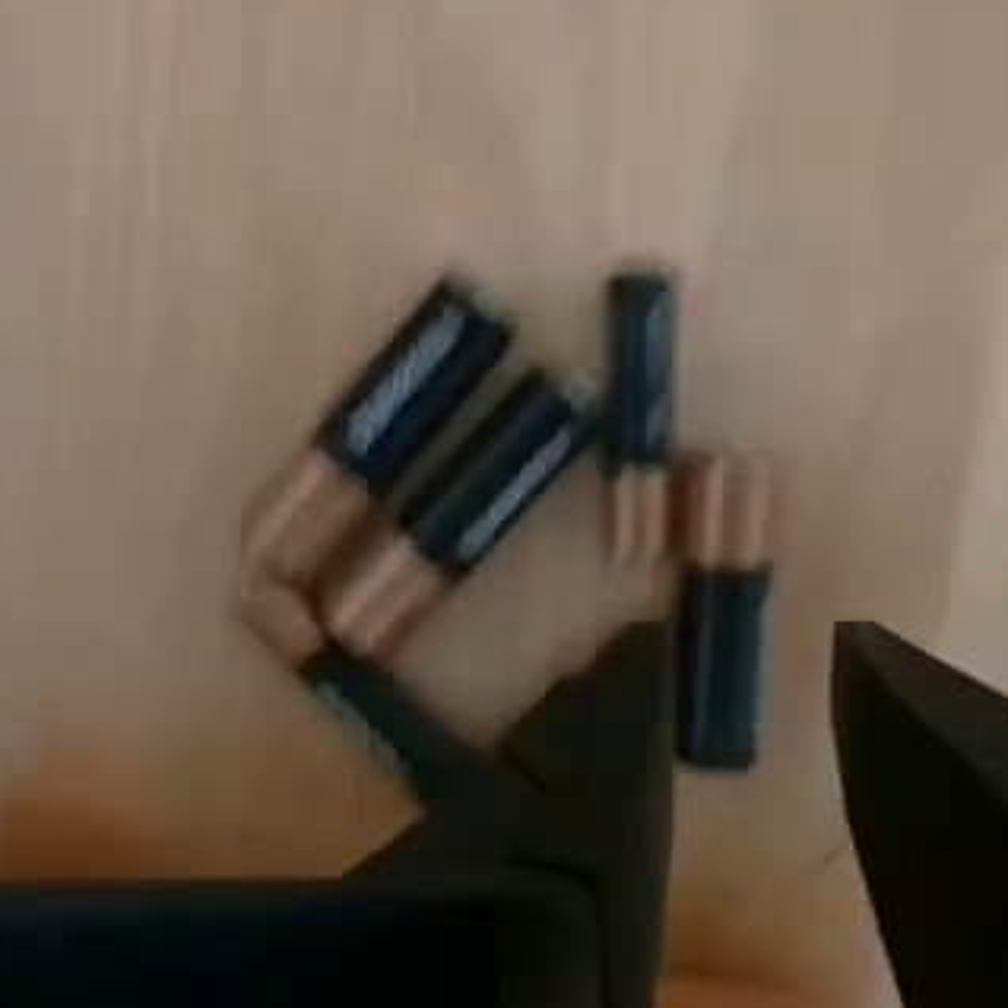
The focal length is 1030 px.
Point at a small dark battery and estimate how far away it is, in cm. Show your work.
Location: (445, 350)
Edge pixels: (346, 467), (484, 302)
Size in the image = sqrt((484 - 346)^2 + (467 - 302)^2) = 215 px
Actual size ≈ 3.0 cm
Distance from the camera = focal length * actual size / size in the image = 1030 * 3.0 / 215 = 14.4 cm
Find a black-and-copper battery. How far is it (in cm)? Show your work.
Location: (727, 486)
Edge pixels: (716, 769), (728, 458)
Size in the image = sqrt((728 - 716)^2 + (769 - 458)^2) = 311 px
Actual size ≈ 4.6 cm
Distance from the camera = focal length * actual size / size in the image = 1030 * 4.6 / 311 = 15.2 cm
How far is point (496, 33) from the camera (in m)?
0.148
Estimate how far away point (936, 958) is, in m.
0.079
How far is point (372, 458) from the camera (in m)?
0.146
